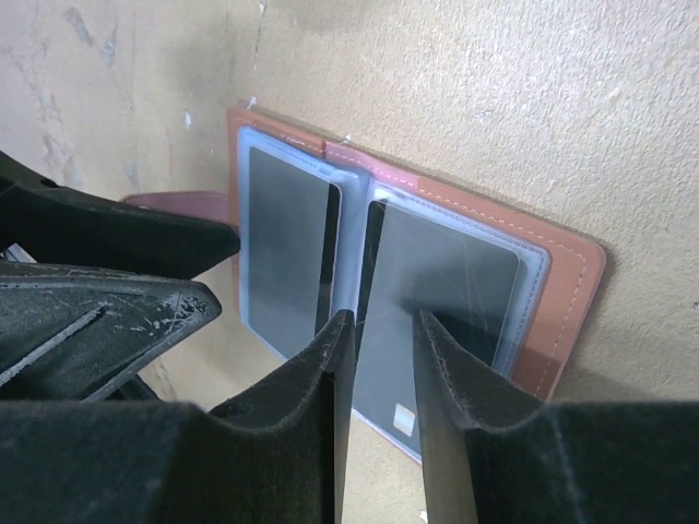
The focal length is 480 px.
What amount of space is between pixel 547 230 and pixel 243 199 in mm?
133

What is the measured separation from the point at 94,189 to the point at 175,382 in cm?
15.1

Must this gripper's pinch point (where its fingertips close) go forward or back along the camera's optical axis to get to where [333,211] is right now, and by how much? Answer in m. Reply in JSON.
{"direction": "forward", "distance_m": 0.019}

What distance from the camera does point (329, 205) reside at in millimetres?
170

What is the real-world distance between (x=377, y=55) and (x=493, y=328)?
91 millimetres

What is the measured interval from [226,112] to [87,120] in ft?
0.558

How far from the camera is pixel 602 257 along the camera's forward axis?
0.113 meters

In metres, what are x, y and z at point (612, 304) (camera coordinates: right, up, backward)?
(0.067, -0.011, -0.115)

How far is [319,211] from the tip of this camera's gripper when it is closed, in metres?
0.049

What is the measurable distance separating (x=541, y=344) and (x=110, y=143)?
293mm

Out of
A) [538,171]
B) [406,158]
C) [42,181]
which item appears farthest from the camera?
[42,181]

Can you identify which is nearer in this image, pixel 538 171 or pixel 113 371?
pixel 538 171

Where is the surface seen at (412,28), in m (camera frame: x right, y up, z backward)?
(0.018, 0.067, -0.137)

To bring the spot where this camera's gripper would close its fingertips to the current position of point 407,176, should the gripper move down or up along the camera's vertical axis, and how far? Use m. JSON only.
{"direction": "up", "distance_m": 0.045}

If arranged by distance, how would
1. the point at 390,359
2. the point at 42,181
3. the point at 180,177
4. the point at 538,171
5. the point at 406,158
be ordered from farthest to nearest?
the point at 180,177 > the point at 42,181 > the point at 390,359 > the point at 406,158 > the point at 538,171

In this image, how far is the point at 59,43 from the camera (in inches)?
12.93

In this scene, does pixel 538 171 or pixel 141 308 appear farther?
pixel 141 308

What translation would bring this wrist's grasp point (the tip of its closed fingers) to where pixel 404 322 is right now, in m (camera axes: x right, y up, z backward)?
(0.008, -0.003, -0.013)

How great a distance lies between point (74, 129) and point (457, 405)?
0.367 m

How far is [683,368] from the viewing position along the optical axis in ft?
0.350

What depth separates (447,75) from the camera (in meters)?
0.133

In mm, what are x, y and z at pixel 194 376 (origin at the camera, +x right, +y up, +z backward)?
(-101, -75, -320)

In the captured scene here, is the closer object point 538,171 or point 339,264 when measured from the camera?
point 538,171

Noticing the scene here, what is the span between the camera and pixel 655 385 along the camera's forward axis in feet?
0.369

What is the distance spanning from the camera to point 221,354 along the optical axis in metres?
0.284

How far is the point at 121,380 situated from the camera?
165mm

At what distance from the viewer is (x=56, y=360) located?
161mm
